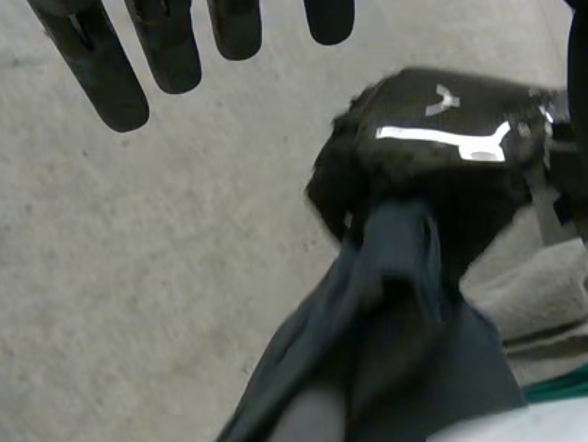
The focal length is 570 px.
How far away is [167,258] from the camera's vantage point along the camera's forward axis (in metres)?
0.752

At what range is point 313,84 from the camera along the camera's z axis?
105.5 cm

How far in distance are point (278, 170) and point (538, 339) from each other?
525mm

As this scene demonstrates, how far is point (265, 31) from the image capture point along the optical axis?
3.282ft

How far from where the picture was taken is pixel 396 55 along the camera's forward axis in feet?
4.198

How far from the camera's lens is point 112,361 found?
66.6cm

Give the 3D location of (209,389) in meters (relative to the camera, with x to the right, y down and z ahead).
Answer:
(-0.110, 0.219, 0.741)

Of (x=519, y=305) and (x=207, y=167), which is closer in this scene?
(x=519, y=305)

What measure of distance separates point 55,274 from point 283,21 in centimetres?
62.1

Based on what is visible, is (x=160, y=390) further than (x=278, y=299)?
No

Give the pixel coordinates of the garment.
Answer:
[359, 397]

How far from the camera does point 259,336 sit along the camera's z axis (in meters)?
0.819

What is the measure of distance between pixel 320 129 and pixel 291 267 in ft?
0.913

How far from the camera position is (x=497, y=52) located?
169.8cm

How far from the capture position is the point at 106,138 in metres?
0.743

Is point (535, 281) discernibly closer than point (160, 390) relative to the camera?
Yes

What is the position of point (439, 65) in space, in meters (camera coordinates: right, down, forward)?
(0.363, -0.386, 1.411)

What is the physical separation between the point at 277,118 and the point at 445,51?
2.286ft
